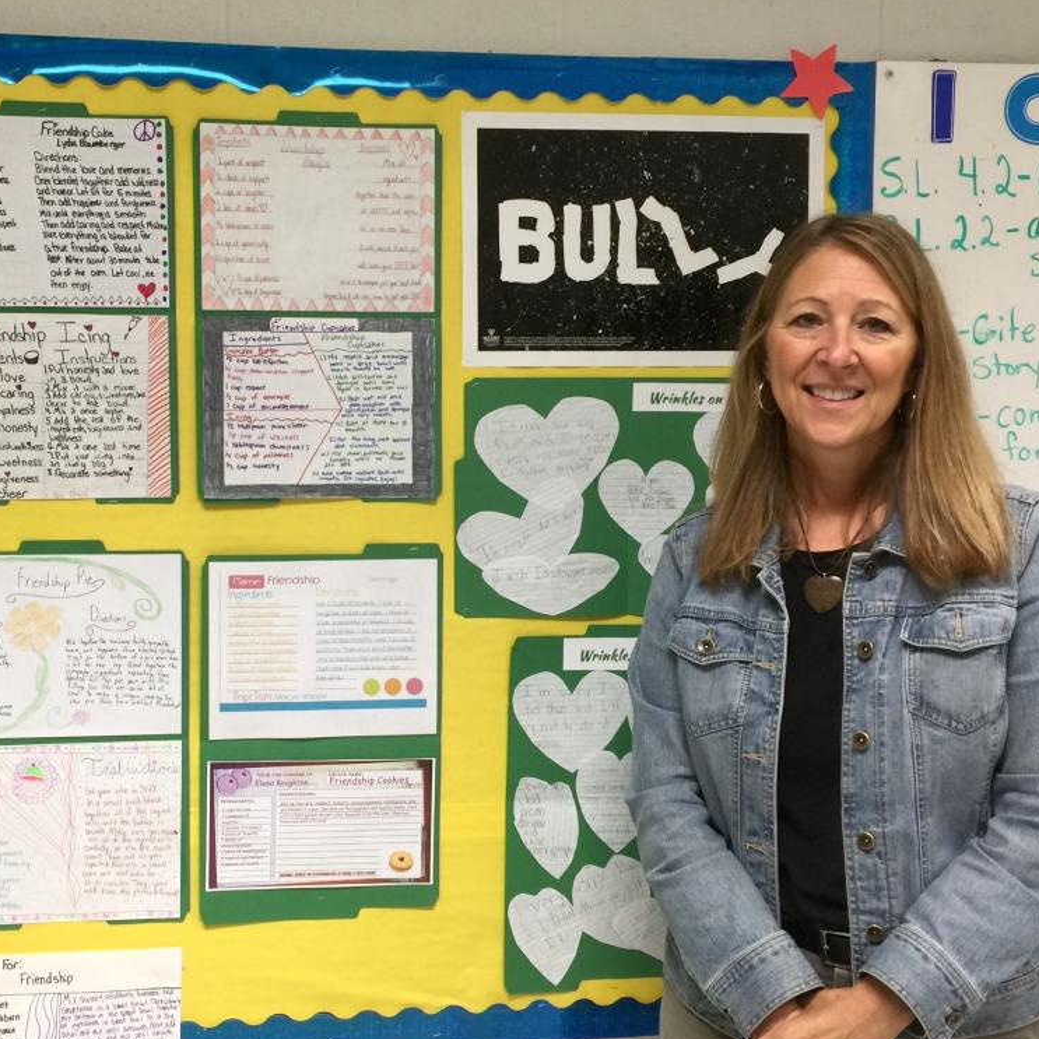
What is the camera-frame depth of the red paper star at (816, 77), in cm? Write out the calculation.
Edge pixels: (819, 51), (819, 118)
Real span across the line of sight ≈ 8.6 cm
Apparent span = 118 − 51 = 67 px
Focal length ≈ 1270 px
Distance = focal length × real span / apparent span = 1270 × 8.6 / 67 = 163.0 cm
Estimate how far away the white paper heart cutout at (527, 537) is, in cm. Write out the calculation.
Edge pixels: (456, 540), (582, 527)
Real span across the line of sight ≈ 16.4 cm
Apparent span = √((582 − 456)² + (540 − 527)²) = 127 px
Distance = focal length × real span / apparent span = 1270 × 16.4 / 127 = 164.0 cm
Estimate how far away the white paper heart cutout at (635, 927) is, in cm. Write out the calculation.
Edge pixels: (648, 895), (648, 956)
Real span across the line of sight ≈ 8.1 cm
Apparent span = 956 − 895 = 61 px
Distance = focal length × real span / apparent span = 1270 × 8.1 / 61 = 168.6 cm
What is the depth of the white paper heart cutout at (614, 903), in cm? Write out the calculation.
Edge pixels: (619, 854), (619, 948)
Real span across the line of sight ≈ 12.4 cm
Apparent span = 948 − 854 = 94 px
Distance = focal length × real span / apparent span = 1270 × 12.4 / 94 = 167.5 cm
